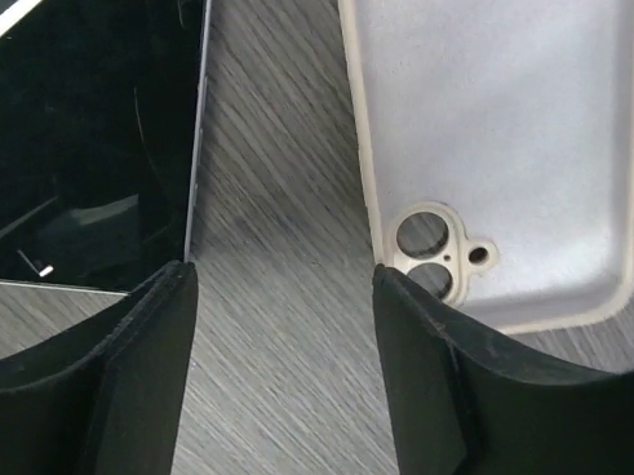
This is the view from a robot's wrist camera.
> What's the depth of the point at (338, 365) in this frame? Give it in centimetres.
Approximately 18.1 cm.
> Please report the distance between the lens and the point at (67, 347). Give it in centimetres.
Roughly 8.4 cm from the viewpoint.
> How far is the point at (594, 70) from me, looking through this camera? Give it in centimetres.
14.9 cm from the camera.
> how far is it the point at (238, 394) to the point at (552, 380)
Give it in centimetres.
My estimate is 13.3 cm.
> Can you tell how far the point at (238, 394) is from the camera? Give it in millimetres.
Close to 182 mm.
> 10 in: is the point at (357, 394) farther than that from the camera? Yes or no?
no
